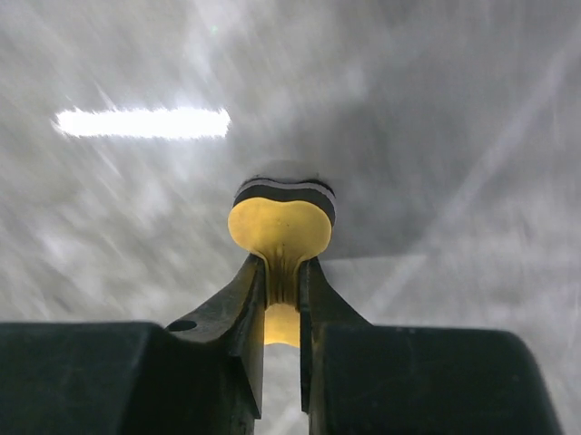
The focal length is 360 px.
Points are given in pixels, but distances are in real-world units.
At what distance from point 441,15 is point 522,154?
0.059 m

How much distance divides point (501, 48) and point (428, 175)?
0.045 metres

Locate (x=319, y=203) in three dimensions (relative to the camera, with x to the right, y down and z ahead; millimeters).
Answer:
(7, -4, 121)

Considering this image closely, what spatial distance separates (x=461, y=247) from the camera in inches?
5.97

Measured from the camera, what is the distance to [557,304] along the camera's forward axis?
0.175 meters

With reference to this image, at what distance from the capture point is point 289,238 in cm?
12.0

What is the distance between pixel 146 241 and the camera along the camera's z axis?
147 mm

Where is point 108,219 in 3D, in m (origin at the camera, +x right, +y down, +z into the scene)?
(-0.075, 0.002, 0.140)

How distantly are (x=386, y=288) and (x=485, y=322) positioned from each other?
61mm

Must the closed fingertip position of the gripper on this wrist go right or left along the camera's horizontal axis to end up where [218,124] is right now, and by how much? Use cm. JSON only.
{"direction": "left", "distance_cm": 2.1}

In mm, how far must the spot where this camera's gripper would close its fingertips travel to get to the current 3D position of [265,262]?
23

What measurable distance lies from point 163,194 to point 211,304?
61 mm

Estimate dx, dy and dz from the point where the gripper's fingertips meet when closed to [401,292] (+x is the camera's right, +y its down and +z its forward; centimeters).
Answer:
(5.4, 1.7, 1.8)

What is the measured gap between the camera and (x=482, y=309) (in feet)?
0.576

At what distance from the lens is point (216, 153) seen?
0.410ft

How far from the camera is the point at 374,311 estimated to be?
0.174m

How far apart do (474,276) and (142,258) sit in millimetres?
148

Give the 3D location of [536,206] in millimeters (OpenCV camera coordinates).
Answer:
(95, -4, 140)

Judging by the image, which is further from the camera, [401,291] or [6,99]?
[401,291]

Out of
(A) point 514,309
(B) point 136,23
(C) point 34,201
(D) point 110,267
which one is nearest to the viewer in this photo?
(B) point 136,23

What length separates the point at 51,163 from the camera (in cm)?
12.6

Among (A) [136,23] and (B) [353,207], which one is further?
(B) [353,207]

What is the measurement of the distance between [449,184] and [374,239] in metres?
0.037

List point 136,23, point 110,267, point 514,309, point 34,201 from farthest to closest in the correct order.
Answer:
point 514,309 → point 110,267 → point 34,201 → point 136,23

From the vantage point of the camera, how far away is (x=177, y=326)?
7.5cm

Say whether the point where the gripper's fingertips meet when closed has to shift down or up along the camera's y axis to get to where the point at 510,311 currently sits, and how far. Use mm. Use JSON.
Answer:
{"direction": "down", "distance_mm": 29}

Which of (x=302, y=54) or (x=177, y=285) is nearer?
(x=302, y=54)
